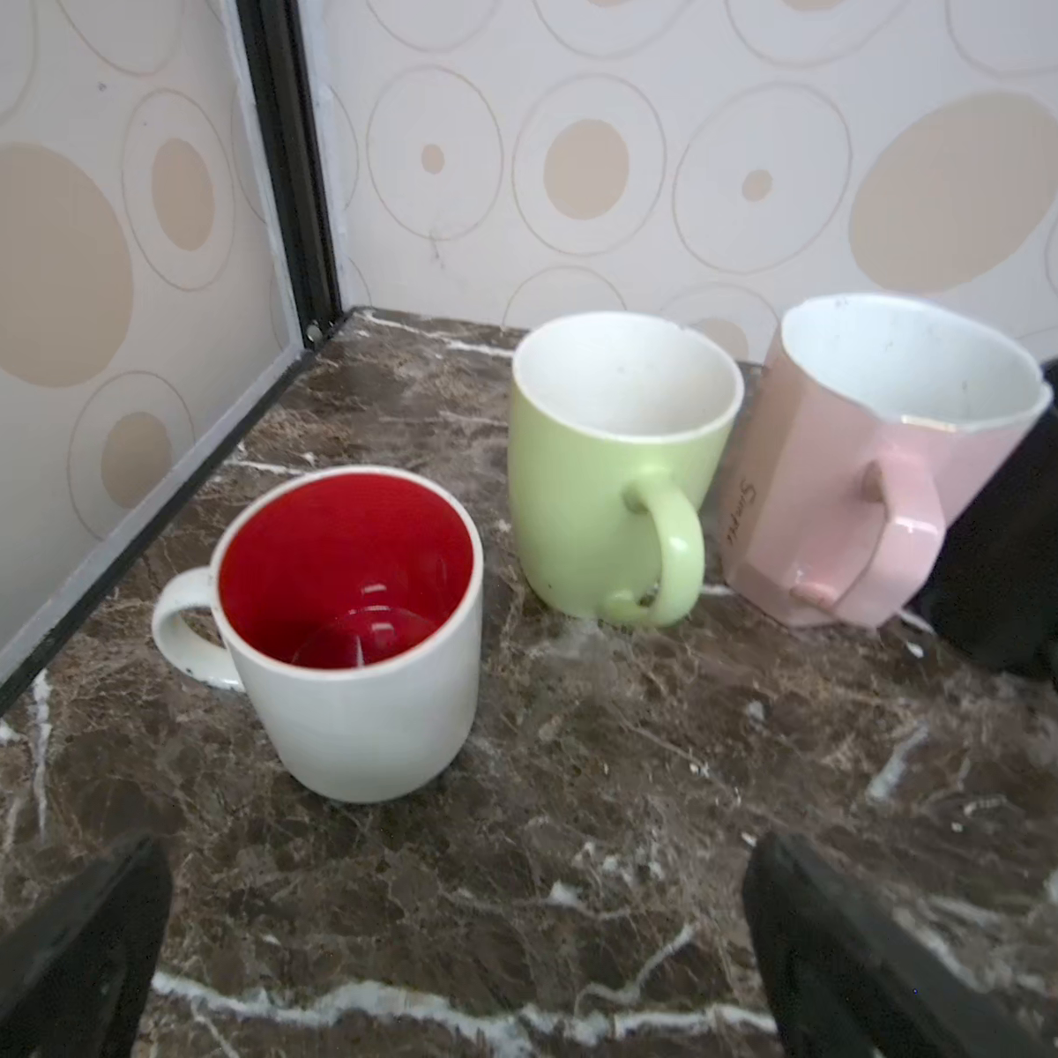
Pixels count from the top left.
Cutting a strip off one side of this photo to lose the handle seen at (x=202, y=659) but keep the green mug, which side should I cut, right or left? left
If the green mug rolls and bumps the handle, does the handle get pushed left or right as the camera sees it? left
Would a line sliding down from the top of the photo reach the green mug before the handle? yes
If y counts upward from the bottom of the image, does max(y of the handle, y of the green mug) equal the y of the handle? no
